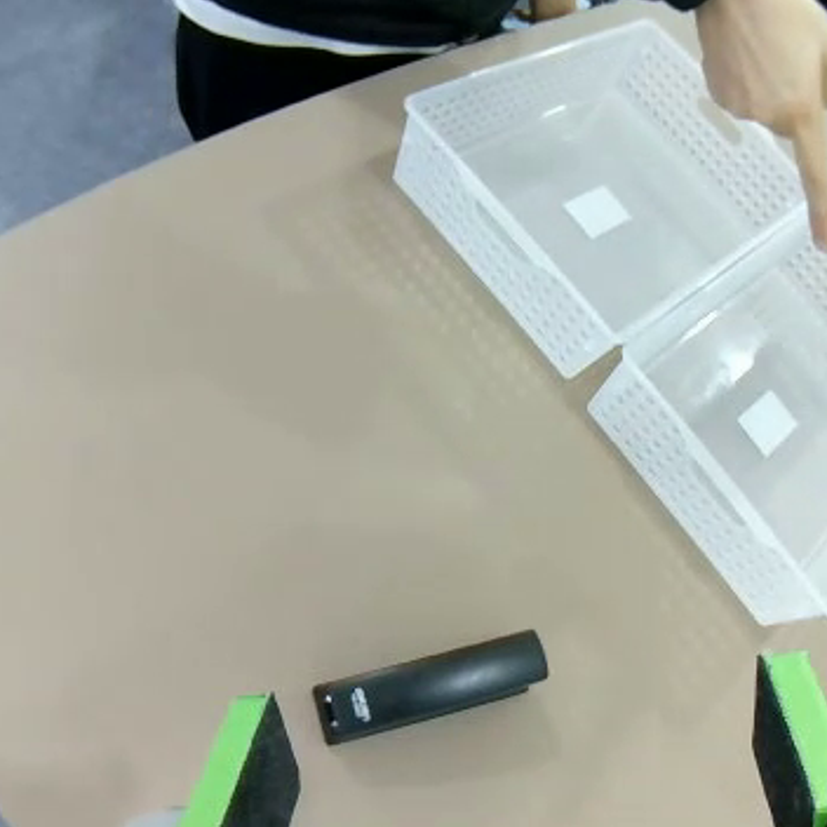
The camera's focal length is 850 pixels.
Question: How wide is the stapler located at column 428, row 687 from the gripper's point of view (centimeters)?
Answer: 3.1

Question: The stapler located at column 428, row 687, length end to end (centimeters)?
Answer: 11.9

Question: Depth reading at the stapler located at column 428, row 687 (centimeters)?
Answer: 41.6

